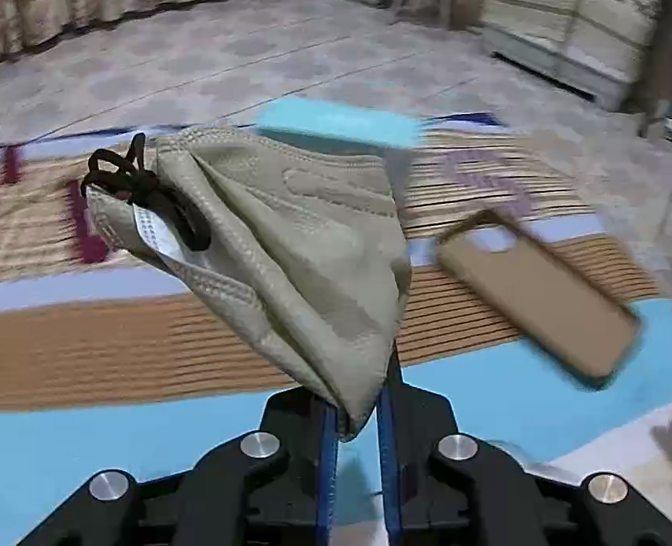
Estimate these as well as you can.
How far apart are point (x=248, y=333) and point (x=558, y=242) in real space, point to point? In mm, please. 310 millimetres
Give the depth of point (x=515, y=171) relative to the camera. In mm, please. 405 millimetres
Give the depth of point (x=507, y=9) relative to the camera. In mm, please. 1839 millimetres
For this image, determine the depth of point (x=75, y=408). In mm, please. 215 millimetres
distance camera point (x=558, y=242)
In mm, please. 339 millimetres
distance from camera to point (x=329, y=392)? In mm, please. 89 millimetres
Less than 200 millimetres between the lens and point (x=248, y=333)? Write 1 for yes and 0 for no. 1
